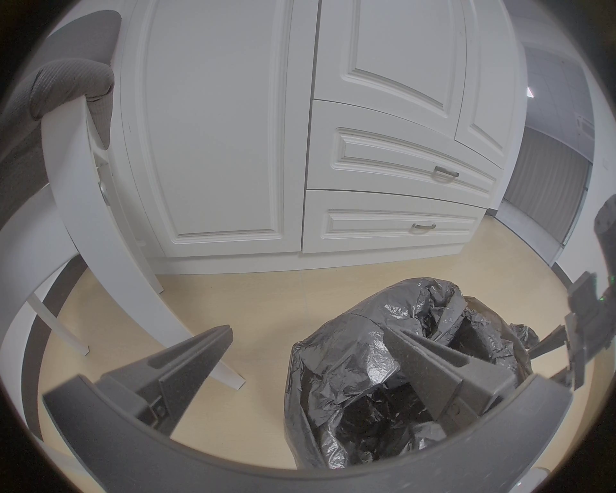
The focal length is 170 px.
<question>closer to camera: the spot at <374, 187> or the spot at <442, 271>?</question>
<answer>Measured from the camera, the closer of the spot at <374, 187> and the spot at <442, 271> is the spot at <374, 187>.</answer>
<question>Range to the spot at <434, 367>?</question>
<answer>The distance from the camera to the spot at <434, 367> is 0.048 m.</answer>
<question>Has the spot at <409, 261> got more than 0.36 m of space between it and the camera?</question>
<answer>yes</answer>
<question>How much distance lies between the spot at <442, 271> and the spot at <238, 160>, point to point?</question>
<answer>The vector from the spot at <442, 271> to the spot at <238, 160> has a length of 0.768 m.</answer>
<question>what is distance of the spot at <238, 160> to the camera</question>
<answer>Seen from the camera, the spot at <238, 160> lies at a depth of 0.290 m.</answer>
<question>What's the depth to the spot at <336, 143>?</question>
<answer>The scene depth at the spot at <336, 143> is 0.299 m.</answer>
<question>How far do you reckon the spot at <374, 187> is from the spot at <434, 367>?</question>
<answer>Taking depth into account, the spot at <374, 187> and the spot at <434, 367> are 0.393 m apart.</answer>
